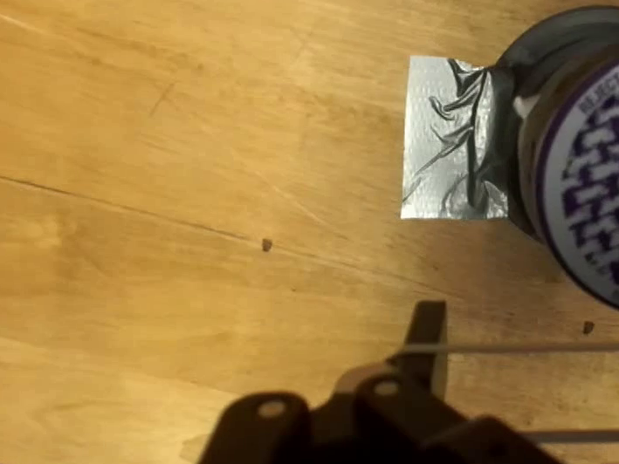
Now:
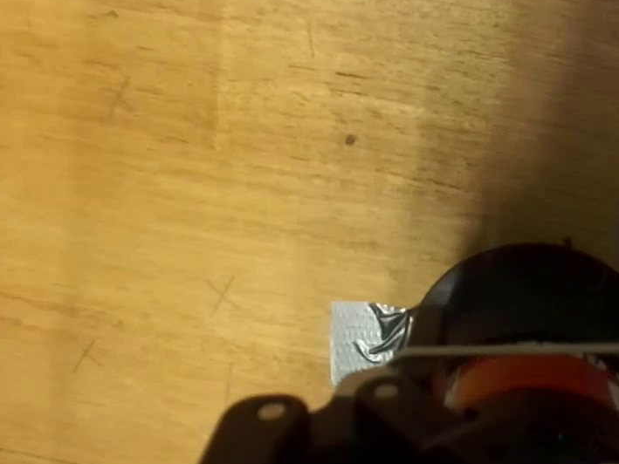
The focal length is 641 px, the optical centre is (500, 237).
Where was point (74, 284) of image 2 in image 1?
[156, 23]
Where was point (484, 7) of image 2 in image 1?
out of view
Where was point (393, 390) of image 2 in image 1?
on the gripper
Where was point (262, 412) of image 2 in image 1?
on the gripper
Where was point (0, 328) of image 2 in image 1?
[77, 65]
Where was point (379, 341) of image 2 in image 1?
[454, 98]
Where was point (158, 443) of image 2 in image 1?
[229, 193]
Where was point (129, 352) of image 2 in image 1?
[207, 98]
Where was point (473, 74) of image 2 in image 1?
out of view
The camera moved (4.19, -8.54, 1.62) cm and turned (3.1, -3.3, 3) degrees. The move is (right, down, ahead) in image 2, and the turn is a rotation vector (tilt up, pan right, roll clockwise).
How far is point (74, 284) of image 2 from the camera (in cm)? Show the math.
Same point in image 1: (156, 23)
Lens distortion: small
With the camera's turn undone = (156, 23) rotated by (-3.1, 3.3, -3) degrees = (198, 83)
Parallax in y = 83 - 284 = -201 px
Pixels from centre = 83 - 237 = -154 px
Depth = (focal length * move down - pixels from centre * move ahead) / parallax = (641 * (-8.54) - (-154) * 1.62) / (-201) = (-5474.14 - (-249.48)) / (-201) = -5224.66 / (-201) = 26.0 cm
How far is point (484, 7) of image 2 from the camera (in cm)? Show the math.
Same point in image 1: out of view, so can't triangulate
Estimated depth: about 23.0 cm
